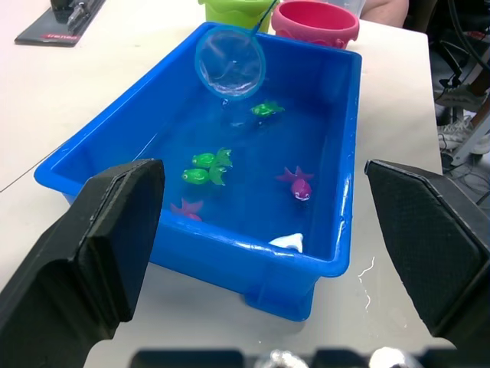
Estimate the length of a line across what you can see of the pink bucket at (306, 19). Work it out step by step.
Real size ≈ 10.5 cm
Edge pixels: (273, 12), (358, 31)
Size in the image = sqrt((358 - 273)^2 + (31 - 12)^2) = 87 px
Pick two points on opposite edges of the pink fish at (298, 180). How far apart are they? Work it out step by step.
Real size ≈ 3.2 cm
Edge pixels: (285, 168), (311, 192)
Size in the image = sqrt((311 - 285)^2 + (192 - 168)^2) = 35 px
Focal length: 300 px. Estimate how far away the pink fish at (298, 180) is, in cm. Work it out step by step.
Distance from the camera = focal length * real size / size in the image = 300 * 3.2 / 35 = 27.4 cm
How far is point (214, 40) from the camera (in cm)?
29.2
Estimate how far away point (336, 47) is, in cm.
34.2
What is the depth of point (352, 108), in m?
0.25
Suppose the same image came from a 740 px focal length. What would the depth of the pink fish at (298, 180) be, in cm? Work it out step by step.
Distance from the camera = focal length * real size / size in the image = 740 * 3.2 / 35 = 67.7 cm
